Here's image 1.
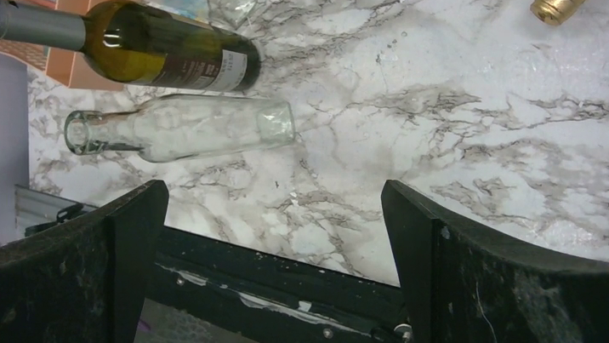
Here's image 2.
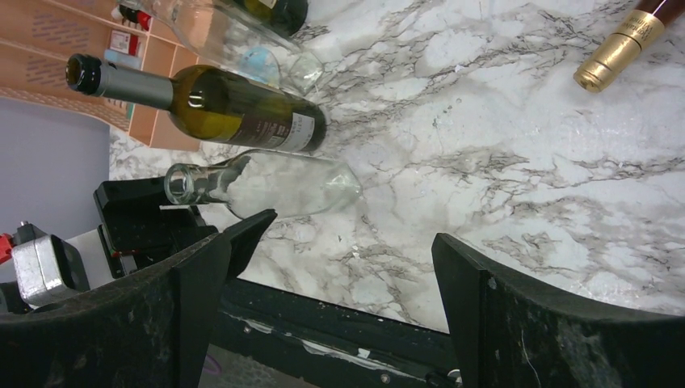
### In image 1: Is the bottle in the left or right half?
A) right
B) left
B

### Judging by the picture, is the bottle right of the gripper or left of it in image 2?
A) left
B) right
B

